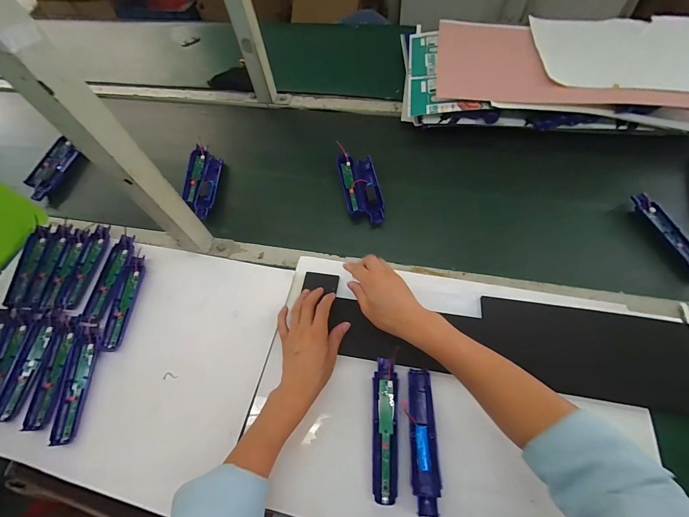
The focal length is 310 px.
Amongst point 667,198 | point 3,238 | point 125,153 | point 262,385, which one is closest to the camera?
point 125,153

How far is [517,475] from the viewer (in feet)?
1.289

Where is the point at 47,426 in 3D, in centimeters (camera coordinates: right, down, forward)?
(-43.2, 24.5, 44.8)

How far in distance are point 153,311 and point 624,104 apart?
0.974m

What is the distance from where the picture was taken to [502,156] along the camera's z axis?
27.56 inches

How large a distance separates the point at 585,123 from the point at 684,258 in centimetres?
31.6

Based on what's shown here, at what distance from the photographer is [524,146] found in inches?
26.26

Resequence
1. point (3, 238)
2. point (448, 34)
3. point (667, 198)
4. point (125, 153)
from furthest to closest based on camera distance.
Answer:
point (3, 238) → point (448, 34) → point (667, 198) → point (125, 153)

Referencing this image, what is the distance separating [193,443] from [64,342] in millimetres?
289

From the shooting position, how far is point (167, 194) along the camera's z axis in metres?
0.474

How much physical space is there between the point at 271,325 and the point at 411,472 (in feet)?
0.942

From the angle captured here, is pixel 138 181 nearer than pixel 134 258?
Yes

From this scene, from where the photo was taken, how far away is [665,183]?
61.3cm

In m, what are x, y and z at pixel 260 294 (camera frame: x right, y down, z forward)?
(-0.146, 0.062, 0.531)

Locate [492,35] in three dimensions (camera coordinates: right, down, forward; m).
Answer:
(0.347, -0.523, 0.719)

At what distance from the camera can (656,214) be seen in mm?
562

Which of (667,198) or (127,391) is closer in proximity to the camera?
(127,391)

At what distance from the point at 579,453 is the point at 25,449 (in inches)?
26.60

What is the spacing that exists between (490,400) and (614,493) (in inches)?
4.47

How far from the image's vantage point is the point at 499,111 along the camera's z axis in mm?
645

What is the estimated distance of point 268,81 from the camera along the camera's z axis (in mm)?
760

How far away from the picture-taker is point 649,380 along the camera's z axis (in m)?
0.487

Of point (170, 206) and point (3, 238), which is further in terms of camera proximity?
point (3, 238)
